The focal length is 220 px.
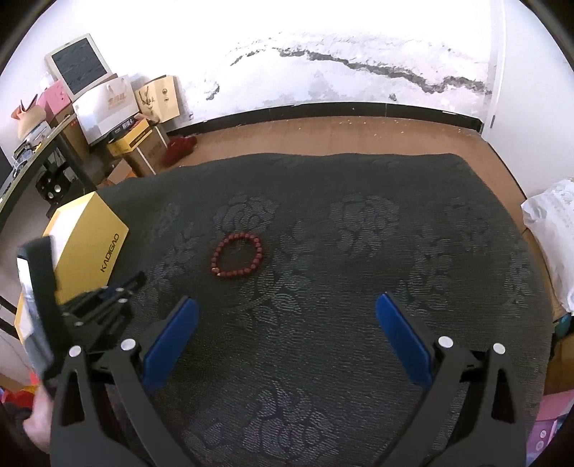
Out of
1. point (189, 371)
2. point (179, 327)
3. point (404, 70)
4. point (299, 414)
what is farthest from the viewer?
point (404, 70)

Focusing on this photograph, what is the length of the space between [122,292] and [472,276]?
38.8 centimetres

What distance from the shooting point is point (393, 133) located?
3.672 feet

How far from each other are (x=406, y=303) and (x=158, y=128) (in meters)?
1.681

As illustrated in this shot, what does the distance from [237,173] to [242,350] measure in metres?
0.279

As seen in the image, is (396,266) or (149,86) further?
(149,86)

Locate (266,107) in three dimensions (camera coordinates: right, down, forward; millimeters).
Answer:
(-156, -886, 1327)

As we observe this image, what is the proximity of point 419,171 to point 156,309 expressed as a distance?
0.433m

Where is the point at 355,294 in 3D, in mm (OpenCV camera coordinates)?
(68, 59, 211)

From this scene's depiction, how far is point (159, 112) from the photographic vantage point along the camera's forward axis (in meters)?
1.172

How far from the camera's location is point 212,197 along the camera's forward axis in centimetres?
33.6

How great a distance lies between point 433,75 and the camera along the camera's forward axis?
88.3cm

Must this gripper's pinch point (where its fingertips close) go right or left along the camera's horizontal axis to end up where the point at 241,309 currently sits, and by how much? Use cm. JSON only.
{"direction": "left", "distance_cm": 5.2}

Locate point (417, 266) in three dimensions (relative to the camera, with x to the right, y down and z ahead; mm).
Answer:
(143, 34, 214)

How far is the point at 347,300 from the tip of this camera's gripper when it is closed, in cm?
10.4

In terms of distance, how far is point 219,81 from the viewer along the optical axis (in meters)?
1.164

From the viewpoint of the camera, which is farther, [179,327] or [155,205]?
[155,205]

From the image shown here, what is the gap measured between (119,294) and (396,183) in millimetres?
375

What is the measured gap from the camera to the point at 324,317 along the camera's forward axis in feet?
0.669

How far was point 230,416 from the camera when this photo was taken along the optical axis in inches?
6.10

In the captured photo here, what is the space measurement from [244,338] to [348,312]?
109 mm

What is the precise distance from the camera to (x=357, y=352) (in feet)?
0.582

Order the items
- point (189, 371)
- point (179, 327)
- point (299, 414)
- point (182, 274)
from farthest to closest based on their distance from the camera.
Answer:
point (182, 274) > point (189, 371) > point (299, 414) > point (179, 327)

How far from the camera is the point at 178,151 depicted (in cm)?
131.8

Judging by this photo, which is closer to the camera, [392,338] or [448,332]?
[392,338]

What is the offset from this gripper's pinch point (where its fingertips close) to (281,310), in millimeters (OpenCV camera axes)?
(-8, 40, 87)

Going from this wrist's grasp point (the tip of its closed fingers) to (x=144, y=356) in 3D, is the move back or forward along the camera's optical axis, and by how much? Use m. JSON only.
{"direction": "back", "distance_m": 0.074}
